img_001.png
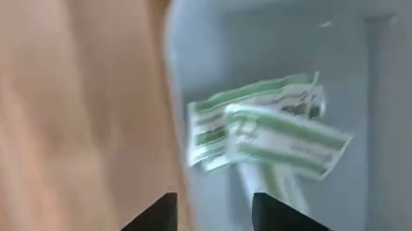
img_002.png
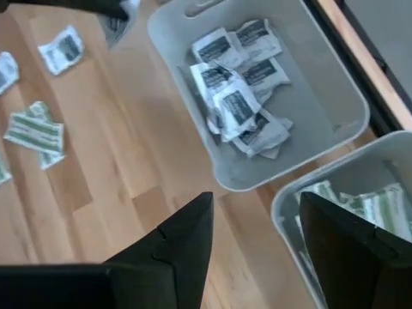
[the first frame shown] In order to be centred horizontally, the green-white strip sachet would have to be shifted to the left.
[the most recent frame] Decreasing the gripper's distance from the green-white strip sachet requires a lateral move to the left.
